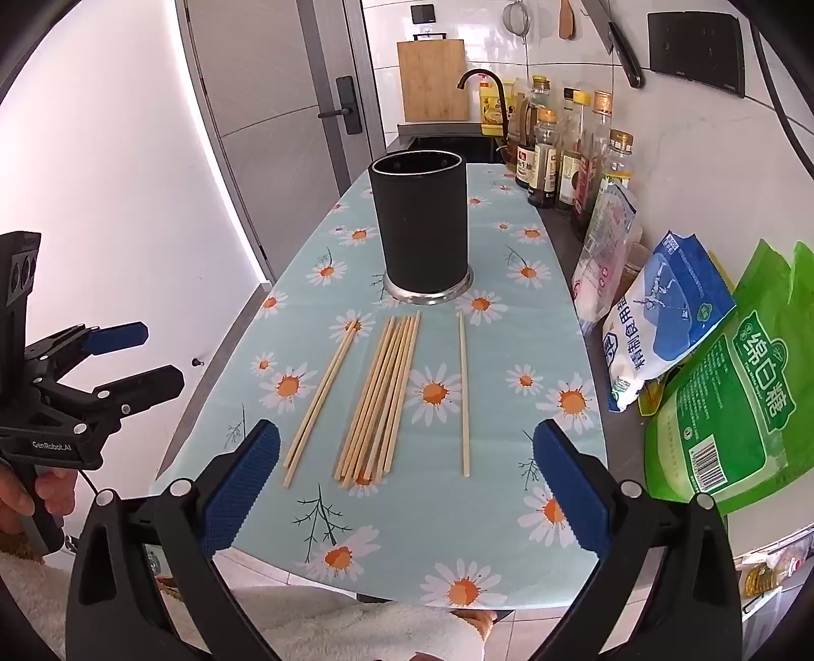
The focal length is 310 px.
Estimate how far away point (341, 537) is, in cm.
21.0
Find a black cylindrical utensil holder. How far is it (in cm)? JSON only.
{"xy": [419, 189], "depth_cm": 27.9}
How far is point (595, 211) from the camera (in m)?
0.356
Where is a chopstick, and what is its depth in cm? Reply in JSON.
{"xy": [309, 421], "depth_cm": 28.8}
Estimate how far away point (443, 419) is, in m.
0.276
